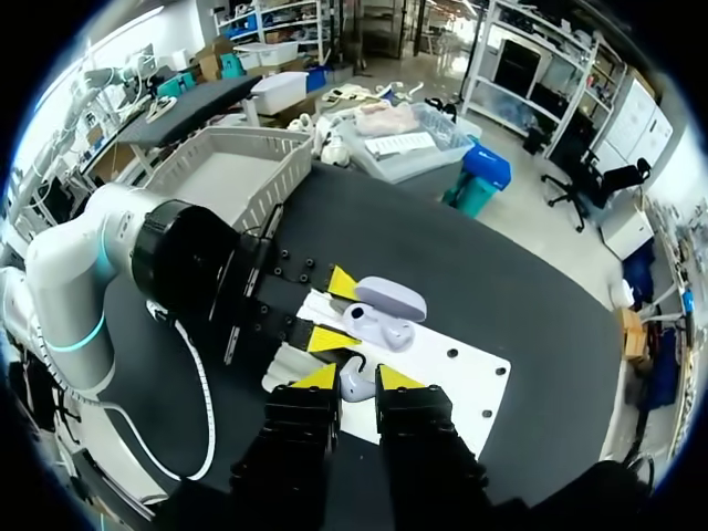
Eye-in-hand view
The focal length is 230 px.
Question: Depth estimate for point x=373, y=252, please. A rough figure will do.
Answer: 34 cm

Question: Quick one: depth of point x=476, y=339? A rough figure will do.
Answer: 29 cm

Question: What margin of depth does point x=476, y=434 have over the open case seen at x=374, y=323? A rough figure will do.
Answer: 7 cm

